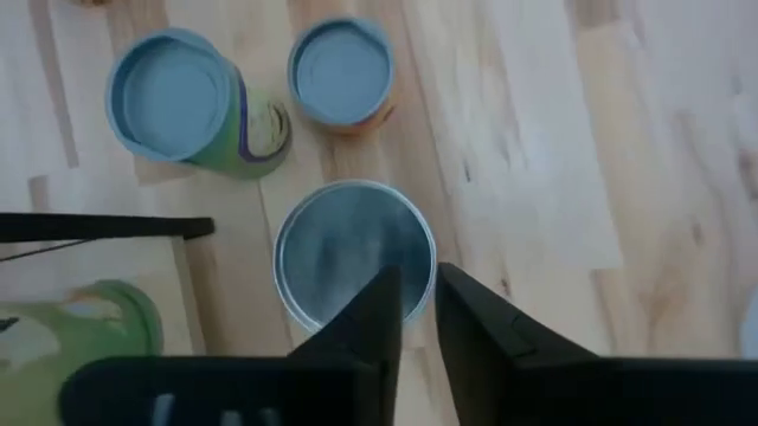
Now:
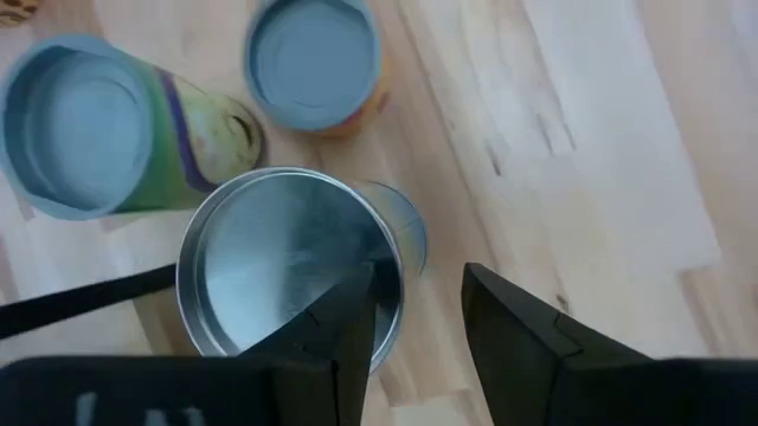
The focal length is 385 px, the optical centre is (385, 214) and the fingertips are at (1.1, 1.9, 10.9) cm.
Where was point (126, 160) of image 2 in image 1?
[198, 125]
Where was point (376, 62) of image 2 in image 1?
[389, 83]
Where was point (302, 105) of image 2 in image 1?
[327, 107]
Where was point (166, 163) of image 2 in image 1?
[229, 135]
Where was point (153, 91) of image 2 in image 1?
[232, 80]
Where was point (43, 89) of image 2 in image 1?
[142, 63]
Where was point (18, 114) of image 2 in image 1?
[122, 76]
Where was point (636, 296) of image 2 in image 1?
[559, 288]
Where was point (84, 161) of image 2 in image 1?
[164, 120]
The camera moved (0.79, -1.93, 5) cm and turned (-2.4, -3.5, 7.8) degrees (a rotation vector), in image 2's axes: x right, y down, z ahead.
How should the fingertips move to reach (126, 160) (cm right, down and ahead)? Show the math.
Match in image 1: (198, 125)
Lens distortion: small
Corrected for the turn = (198, 125) rotated by (2.4, 3.5, -7.8) degrees = (214, 135)
Shift in x = 214 - 126 = 88 px
Pixels from centre = 214 - 385 = -171 px
Depth = (focal length * move right - pixels from centre * move ahead) / shift = (385 * 0.79 - (-171) * 5) / 88 = (304.15 - (-855)) / 88 = 1159.15 / 88 = 13.2 cm
Right of the camera = (x - centre x) * depth / focal length = (126 - 385) * 13.2 / 385 = -8.9 cm
Down from the camera = (y - centre y) * depth / focal length = (160 - 214) * 13.2 / 385 = -1.9 cm
Offset = (right, down, depth) - fingertips = (-8.9, -1.9, 13.2) - (1.1, 1.9, 10.9) = (-10.0, -3.8, 2.3) cm
Is that point where the fingertips would close? no
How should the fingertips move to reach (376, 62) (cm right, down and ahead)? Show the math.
Match in image 1: (389, 83)
Lens distortion: small, but the shift is too small to rely on once the turn is undone
Depth by eye: about 15.4 cm
Right of the camera = (x - centre x) * depth / focal length = (376 - 385) * 15.4 / 385 = -0.4 cm
Down from the camera = (y - centre y) * depth / focal length = (62 - 214) * 15.4 / 385 = -6.1 cm
Offset = (right, down, depth) - fingertips = (-0.4, -6.1, 15.4) - (1.1, 1.9, 10.9) = (-1.5, -8.0, 4.5) cm
Is that point where the fingertips would close? no
